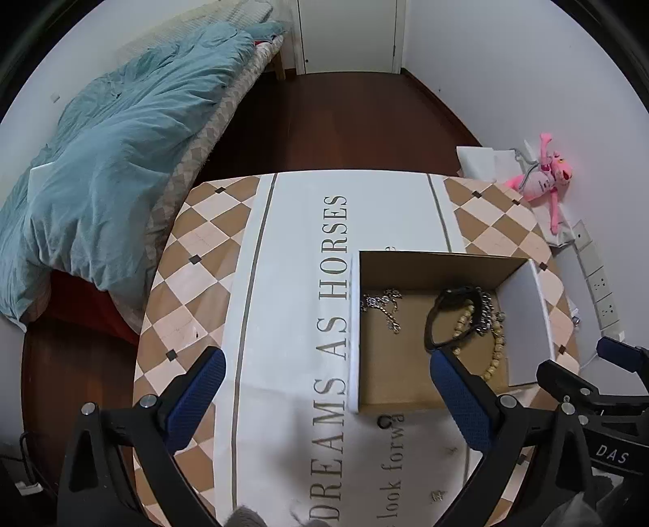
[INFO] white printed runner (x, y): (x=291, y=284)
